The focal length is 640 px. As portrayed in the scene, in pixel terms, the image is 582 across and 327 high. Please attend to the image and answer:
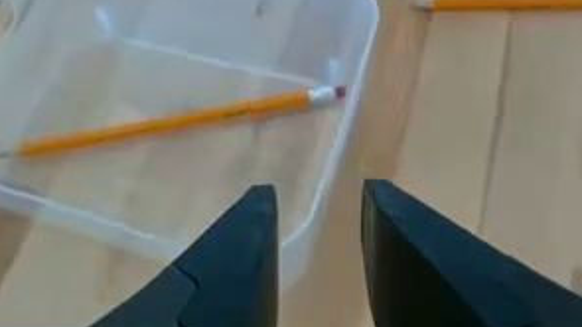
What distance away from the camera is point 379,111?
1.154ft

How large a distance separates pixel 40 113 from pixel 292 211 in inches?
6.33

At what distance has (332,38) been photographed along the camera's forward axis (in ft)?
1.235

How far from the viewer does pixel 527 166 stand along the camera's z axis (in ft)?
1.087

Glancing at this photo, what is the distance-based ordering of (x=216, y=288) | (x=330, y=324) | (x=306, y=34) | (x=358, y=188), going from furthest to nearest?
1. (x=306, y=34)
2. (x=358, y=188)
3. (x=330, y=324)
4. (x=216, y=288)

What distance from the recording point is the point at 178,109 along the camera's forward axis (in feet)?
1.181

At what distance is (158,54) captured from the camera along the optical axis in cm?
38.0

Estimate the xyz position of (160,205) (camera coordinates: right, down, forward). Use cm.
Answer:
(-6.8, 2.2, 33.4)

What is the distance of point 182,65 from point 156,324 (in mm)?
325

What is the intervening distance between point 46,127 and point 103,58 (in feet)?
0.180

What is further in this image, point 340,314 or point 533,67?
point 533,67

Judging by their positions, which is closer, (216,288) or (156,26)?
(216,288)

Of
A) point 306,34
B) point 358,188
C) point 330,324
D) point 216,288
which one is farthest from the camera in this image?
point 306,34

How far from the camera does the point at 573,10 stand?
374mm

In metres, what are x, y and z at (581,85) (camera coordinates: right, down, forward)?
(0.156, -0.043, 0.351)

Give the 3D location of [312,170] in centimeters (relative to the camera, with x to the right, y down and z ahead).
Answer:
(1.1, 0.3, 33.8)

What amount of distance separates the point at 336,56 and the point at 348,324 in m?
0.152

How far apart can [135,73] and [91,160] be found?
60mm

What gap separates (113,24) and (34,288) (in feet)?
0.554

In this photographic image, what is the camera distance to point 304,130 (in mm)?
348

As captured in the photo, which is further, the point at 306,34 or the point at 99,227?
the point at 306,34

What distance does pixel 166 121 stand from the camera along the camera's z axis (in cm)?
34.9

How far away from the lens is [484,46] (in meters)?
0.367
